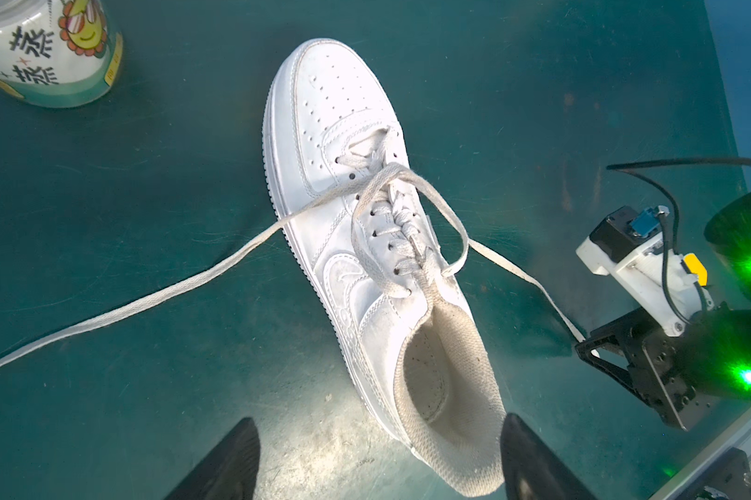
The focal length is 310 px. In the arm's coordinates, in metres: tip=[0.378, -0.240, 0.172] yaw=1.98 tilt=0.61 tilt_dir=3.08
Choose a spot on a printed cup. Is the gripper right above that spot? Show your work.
Printed cup: at (30, 29)
Where the gripper would land: (313, 327)
Gap right in the picture ≈ -0.138 m
Gap up in the picture ≈ 0.146 m
Picture right, in the arm's axes = (cos(yaw), sin(yaw)) = (cos(1.98), sin(1.98)) = (-0.398, 0.917)
Picture up, in the arm's axes = (-sin(yaw), cos(yaw)) = (-0.917, -0.398)
Move = gap right × picture right + gap up × picture up = -0.138 × (-0.398, 0.917) + 0.146 × (-0.917, -0.398) = (-0.079, -0.185) m
Goal = tip + move = (0.378, -0.240) + (-0.079, -0.185) = (0.299, -0.425) m
Length of the move = √((-0.079)² + (-0.185)²) = 0.201 m
Lined up (within 0.02 m)? 0.201 ≥ 0.02, so no
